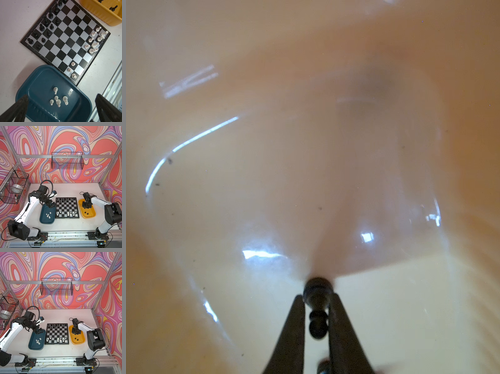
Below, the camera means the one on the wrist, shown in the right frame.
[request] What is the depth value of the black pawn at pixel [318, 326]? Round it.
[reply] 9 centimeters
